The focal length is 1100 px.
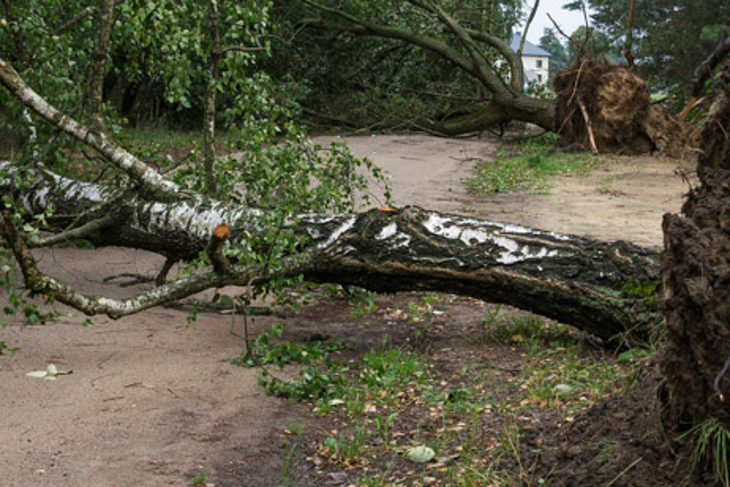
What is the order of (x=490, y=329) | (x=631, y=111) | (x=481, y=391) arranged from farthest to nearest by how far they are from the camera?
(x=631, y=111), (x=490, y=329), (x=481, y=391)

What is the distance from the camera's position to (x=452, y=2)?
2027 cm

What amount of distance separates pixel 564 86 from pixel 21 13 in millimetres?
12792

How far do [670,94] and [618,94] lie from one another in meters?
5.65

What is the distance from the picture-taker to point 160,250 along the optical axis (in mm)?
6739

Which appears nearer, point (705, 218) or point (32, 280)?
point (705, 218)

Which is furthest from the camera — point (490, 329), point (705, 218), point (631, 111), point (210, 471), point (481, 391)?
point (631, 111)

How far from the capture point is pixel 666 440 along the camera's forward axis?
11.7 ft

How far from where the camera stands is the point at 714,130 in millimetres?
3444

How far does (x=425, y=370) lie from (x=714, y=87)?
2380 mm

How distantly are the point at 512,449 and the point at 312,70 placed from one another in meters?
16.9

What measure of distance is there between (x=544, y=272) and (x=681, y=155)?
13.2 m

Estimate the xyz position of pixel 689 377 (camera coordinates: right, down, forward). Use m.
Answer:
(1.01, 0.41, 3.38)

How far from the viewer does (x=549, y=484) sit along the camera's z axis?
3849 millimetres

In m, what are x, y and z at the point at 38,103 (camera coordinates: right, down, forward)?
(-1.72, -0.74, 5.90)

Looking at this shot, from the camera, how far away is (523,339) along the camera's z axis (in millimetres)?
6073

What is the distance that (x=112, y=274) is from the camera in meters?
7.73

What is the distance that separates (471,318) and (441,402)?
1.80 m

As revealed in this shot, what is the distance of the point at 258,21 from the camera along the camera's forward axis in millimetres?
6010

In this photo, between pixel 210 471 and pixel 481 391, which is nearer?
pixel 210 471

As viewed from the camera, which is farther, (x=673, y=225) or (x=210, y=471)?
(x=210, y=471)

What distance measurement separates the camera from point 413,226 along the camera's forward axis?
6043 mm

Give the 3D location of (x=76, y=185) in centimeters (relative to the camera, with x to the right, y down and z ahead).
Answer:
(-187, -38, 723)
